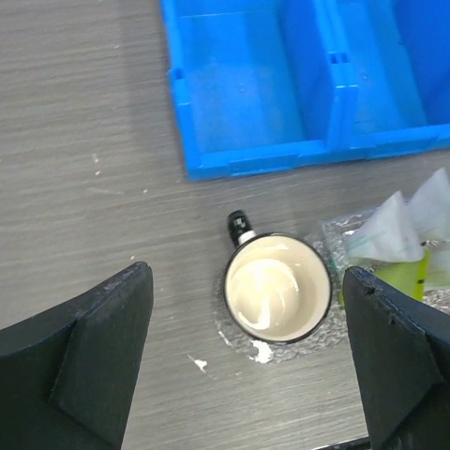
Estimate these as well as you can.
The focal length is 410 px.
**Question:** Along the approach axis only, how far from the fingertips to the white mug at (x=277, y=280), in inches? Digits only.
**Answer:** 4.3

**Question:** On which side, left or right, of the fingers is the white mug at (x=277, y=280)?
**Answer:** right

